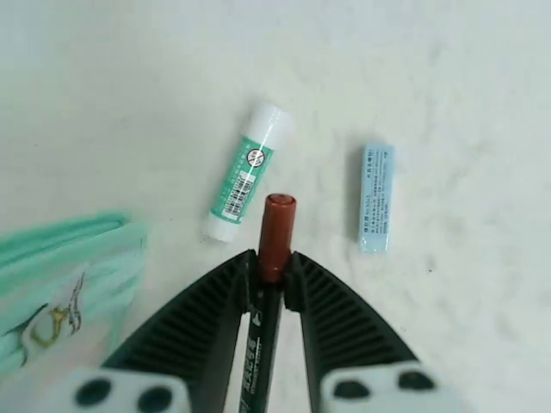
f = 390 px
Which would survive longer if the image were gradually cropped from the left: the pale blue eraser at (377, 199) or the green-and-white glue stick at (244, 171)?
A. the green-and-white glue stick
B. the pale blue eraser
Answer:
B.
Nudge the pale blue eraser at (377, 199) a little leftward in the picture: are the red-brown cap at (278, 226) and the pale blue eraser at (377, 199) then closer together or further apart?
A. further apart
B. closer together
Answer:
B.
